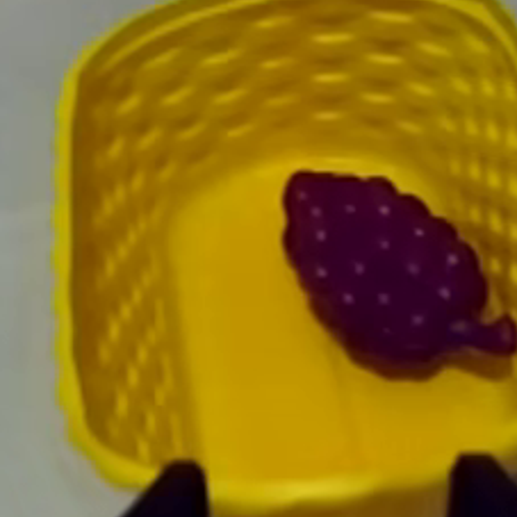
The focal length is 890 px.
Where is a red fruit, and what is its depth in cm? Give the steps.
Location: (388, 265)
Edges: (337, 329), (445, 221)
Span in the image = √((445 - 337)² + (329 - 221)²) = 153 px
Physical span ≈ 6.1 cm
Depth = focal length · physical span / span in the image = 890 · 6.1 / 153 = 35.5 cm
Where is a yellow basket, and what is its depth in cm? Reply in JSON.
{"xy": [356, 71], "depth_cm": 39.1}
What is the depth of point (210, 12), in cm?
34.9
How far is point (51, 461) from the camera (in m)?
0.349
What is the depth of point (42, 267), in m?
0.401
